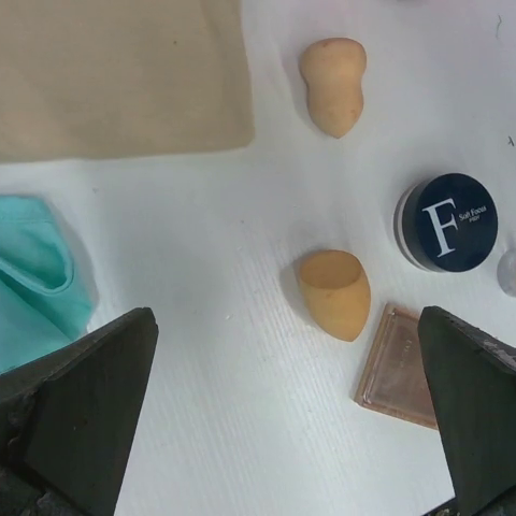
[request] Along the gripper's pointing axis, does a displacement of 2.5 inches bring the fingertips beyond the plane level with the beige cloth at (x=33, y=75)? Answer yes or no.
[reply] no
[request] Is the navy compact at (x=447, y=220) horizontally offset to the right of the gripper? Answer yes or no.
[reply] yes
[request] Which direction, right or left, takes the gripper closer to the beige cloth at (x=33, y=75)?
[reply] left
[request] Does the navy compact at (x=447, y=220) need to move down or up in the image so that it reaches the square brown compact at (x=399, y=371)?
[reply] down
